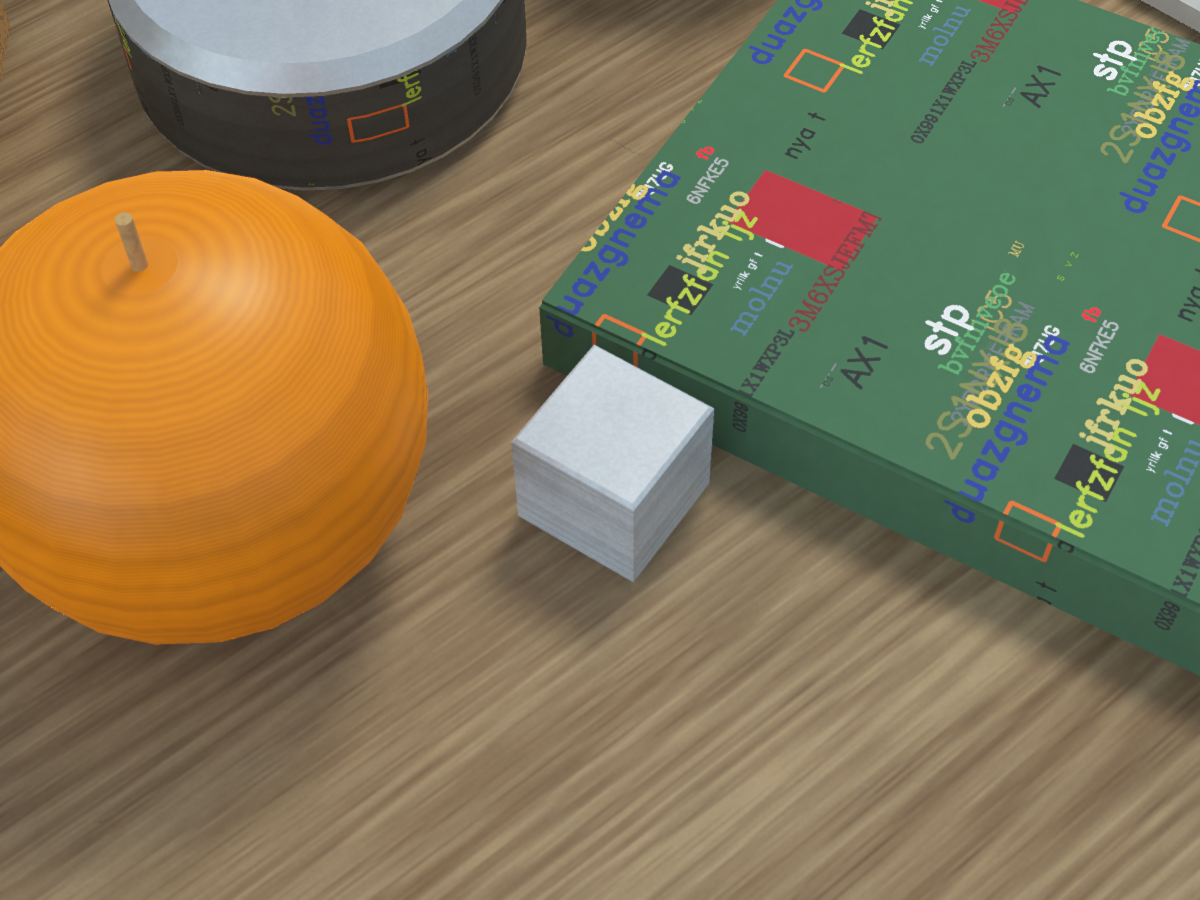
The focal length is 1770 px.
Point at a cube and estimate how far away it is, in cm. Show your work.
Pixel: (613, 461)
Endpoints: (564, 542), (658, 379)
Size in the image = √((658 − 564)² + (542 − 379)²) = 188 px
True size ≈ 3.4 cm
Depth = focal length × true size / size in the image = 1770 × 3.4 / 188 = 32.0 cm
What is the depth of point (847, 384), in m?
0.314
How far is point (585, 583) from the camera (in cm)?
31.3
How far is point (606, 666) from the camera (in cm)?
30.3
